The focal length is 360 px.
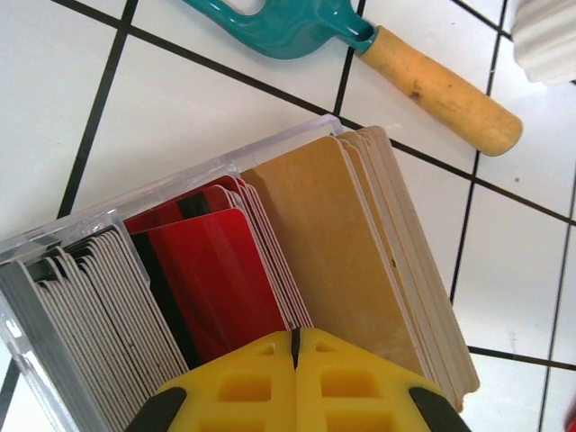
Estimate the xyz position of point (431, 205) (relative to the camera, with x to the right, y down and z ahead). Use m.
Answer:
(0.081, -0.008, 0.201)

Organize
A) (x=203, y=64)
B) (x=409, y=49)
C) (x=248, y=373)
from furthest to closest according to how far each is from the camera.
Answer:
(x=409, y=49) > (x=203, y=64) > (x=248, y=373)

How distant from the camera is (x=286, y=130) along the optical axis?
0.167m

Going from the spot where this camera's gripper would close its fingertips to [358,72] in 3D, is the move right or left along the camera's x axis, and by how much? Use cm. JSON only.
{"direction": "right", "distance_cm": 3.5}

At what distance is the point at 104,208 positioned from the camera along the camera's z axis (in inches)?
5.23

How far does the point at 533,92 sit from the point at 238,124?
20.9 cm

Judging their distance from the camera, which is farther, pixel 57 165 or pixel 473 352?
pixel 473 352

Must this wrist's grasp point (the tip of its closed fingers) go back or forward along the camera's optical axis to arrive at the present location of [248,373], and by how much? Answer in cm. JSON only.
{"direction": "back", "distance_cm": 2.4}

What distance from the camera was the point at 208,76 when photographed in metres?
0.153

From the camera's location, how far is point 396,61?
17.3 centimetres

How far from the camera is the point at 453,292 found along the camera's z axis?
0.206m

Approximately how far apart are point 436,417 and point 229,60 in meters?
0.152

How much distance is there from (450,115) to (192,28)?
0.445 feet

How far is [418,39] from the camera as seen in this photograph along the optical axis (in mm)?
199

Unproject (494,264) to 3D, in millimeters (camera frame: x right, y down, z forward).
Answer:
(129, 28, 221)

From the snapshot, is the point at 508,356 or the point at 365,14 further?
the point at 508,356

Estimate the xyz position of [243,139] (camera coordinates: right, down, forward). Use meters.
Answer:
(-0.020, -0.036, 0.159)

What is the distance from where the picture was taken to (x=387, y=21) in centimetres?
19.1

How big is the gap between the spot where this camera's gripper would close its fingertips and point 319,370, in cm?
2.5

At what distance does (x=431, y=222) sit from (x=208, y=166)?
128 mm

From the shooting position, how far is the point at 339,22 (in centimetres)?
16.8

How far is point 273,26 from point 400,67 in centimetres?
6.5

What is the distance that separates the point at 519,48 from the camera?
0.745 feet

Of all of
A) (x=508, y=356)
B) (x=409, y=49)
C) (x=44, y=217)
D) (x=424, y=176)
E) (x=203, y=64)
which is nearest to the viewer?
(x=44, y=217)

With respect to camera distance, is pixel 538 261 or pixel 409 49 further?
pixel 538 261

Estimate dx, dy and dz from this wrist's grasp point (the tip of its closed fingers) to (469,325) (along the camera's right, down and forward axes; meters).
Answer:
(0.107, 0.029, 0.119)

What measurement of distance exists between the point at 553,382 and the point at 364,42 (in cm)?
25.5
